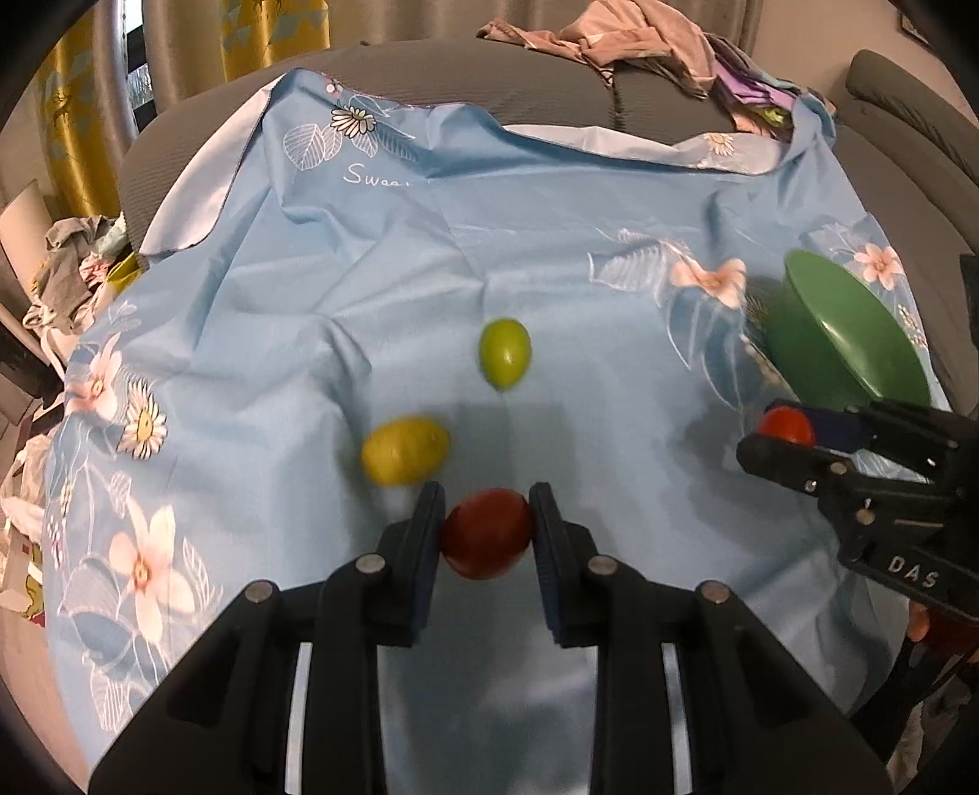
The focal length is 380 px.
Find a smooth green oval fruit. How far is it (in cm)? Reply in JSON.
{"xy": [503, 354], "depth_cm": 21.5}
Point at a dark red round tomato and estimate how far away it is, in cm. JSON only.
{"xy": [487, 541], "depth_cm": 9.9}
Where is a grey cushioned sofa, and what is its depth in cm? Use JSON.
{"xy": [549, 85], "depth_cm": 39.5}
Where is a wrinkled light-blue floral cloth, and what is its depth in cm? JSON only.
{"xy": [429, 257], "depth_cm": 26.5}
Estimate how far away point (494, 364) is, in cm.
21.6
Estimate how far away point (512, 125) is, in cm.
40.9
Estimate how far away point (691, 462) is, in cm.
20.6
